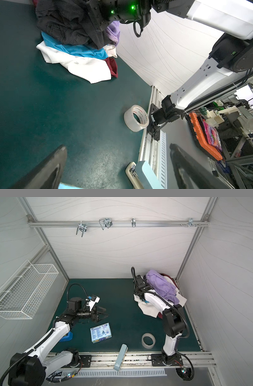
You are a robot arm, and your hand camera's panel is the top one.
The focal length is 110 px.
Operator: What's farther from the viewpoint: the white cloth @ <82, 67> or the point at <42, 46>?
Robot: white cloth @ <82, 67>
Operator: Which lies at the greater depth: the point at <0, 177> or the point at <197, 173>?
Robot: point at <0, 177>
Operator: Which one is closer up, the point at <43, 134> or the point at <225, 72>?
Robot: point at <43, 134>
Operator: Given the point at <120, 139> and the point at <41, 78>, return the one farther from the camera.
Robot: point at <120, 139>
